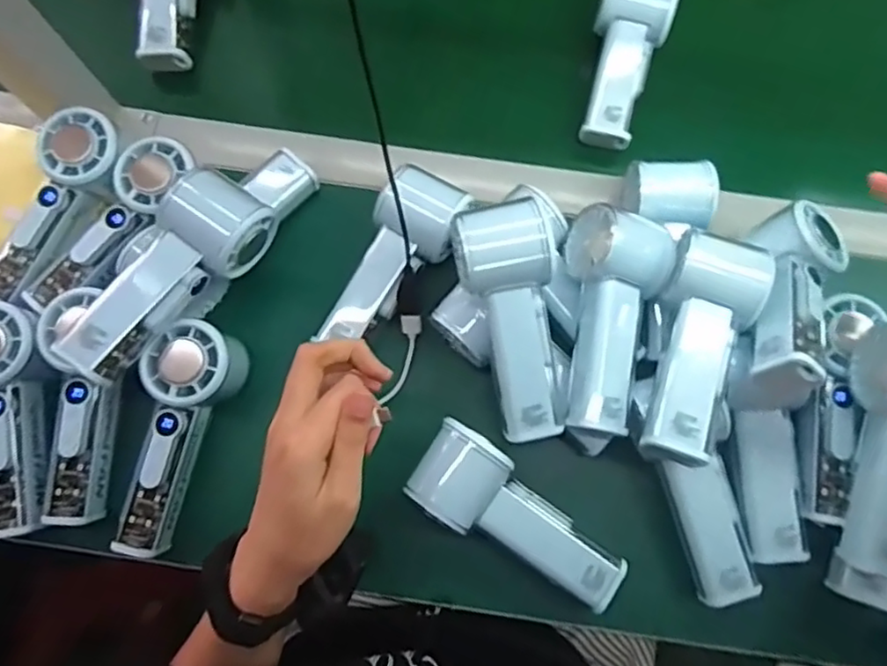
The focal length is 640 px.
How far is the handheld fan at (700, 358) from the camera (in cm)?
40.9
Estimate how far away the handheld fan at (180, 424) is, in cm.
43.3
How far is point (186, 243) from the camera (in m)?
0.393
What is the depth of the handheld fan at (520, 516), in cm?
42.5
